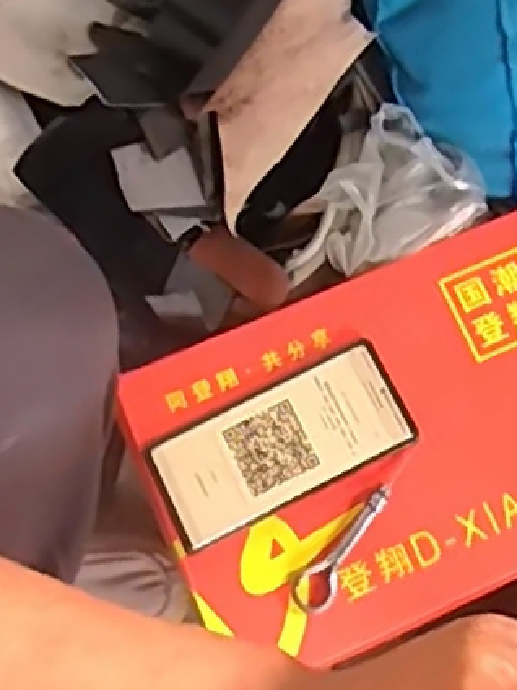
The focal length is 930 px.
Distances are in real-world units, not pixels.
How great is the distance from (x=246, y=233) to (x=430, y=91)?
157 mm

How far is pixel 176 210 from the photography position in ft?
2.003

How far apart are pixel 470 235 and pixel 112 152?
238mm

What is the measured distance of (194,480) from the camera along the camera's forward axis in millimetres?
577

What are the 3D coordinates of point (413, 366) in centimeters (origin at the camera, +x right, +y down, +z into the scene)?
(10.0, 1.4, 59.0)

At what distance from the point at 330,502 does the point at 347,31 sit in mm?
291

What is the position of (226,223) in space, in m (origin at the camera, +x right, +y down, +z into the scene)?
(-0.021, -0.082, 0.626)

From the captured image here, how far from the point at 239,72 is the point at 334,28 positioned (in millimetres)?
64

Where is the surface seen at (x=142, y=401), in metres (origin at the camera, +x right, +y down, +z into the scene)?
(-0.072, 0.035, 0.597)

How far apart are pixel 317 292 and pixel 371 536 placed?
0.528 feet

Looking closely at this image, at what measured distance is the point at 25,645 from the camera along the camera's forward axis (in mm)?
274

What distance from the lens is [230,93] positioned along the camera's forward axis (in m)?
0.568

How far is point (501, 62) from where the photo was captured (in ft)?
1.789

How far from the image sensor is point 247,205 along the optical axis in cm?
63.6

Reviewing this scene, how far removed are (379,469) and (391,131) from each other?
0.225 meters

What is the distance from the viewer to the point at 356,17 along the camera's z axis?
0.564 meters

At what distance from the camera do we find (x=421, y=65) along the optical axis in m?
0.576

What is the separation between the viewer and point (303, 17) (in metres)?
0.551
